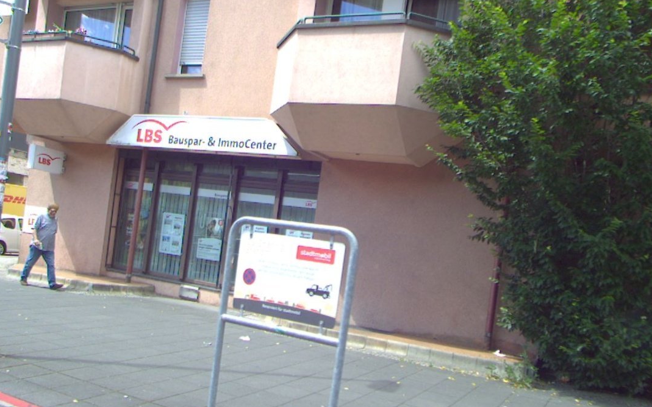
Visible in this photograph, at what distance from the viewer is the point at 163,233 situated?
1284cm

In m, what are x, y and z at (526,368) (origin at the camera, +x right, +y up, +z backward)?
(2.66, -2.12, -8.04)

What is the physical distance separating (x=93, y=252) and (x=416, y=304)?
290 inches

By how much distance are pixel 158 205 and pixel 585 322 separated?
8830 millimetres

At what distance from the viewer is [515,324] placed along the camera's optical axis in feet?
27.3

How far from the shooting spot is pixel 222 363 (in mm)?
6849

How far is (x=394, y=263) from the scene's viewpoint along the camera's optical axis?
10.3m

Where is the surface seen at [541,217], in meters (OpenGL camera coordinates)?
(2.80, -0.20, -8.12)

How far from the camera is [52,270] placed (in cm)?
1138

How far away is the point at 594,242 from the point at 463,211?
10.0ft

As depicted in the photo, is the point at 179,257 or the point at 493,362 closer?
the point at 493,362

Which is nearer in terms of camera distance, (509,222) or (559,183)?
(559,183)

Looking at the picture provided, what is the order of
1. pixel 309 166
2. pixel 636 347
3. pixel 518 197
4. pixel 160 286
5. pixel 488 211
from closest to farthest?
pixel 636 347, pixel 518 197, pixel 488 211, pixel 309 166, pixel 160 286

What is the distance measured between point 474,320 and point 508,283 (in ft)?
2.50

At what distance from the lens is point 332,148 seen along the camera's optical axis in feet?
32.4

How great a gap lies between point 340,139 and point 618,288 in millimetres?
4478

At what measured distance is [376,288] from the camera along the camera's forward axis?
1021 cm

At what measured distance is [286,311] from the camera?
4417 mm

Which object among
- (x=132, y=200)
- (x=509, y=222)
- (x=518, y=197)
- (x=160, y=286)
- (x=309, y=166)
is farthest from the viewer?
(x=132, y=200)

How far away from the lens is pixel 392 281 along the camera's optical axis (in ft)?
33.7

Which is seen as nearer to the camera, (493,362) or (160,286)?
(493,362)

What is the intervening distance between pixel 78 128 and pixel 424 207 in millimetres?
7125

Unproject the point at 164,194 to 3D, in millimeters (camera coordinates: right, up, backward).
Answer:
(-3603, 182, -13266)
